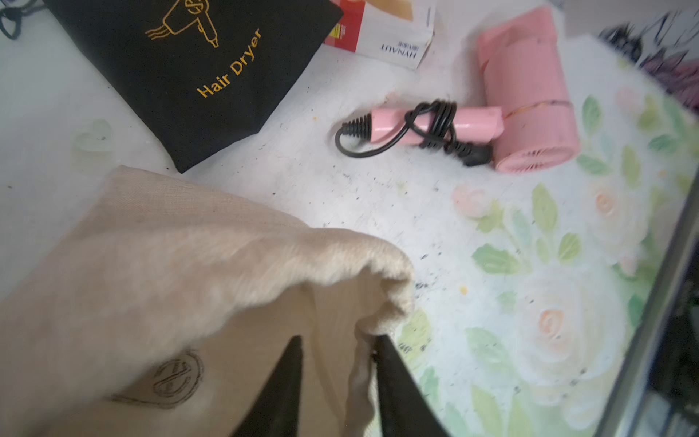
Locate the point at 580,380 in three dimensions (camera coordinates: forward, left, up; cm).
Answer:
(24.0, -23.4, -15.5)

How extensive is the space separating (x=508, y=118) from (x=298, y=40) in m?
0.22

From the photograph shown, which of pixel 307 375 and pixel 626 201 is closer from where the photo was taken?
pixel 307 375

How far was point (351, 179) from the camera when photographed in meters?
0.26

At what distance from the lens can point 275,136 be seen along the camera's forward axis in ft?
0.84

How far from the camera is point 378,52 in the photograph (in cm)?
28.0

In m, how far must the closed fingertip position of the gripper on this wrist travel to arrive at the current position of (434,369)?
0.18

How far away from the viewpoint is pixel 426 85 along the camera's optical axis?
29.1 cm

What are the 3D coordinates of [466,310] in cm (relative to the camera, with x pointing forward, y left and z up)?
(24.1, -12.3, -9.1)

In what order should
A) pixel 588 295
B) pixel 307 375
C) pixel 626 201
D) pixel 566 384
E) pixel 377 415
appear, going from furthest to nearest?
pixel 626 201 → pixel 588 295 → pixel 566 384 → pixel 377 415 → pixel 307 375

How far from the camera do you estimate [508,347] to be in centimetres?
23.8

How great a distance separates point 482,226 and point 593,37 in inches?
12.71

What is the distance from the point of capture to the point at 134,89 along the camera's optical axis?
24.5 cm

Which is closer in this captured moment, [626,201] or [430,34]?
[430,34]

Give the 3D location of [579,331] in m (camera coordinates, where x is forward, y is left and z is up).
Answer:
(0.250, -0.243, -0.115)

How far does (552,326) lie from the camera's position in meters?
0.25

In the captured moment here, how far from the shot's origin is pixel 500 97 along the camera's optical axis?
0.832ft

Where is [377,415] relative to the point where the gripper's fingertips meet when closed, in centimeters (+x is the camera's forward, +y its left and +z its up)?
(11.3, -3.0, -11.2)

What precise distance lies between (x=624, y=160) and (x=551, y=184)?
114 mm

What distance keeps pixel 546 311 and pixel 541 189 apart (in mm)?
123

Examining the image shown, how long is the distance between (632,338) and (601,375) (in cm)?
5.5

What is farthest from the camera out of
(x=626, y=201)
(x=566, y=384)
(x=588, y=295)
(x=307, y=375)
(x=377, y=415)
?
(x=626, y=201)

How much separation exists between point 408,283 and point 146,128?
0.29 metres

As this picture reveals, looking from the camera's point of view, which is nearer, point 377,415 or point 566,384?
point 377,415

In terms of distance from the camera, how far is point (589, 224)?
0.911 feet

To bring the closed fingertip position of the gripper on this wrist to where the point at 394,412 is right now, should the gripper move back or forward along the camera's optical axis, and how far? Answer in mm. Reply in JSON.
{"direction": "back", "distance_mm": 29}

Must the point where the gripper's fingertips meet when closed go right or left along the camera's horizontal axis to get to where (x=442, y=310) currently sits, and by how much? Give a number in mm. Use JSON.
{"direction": "right", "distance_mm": 98}
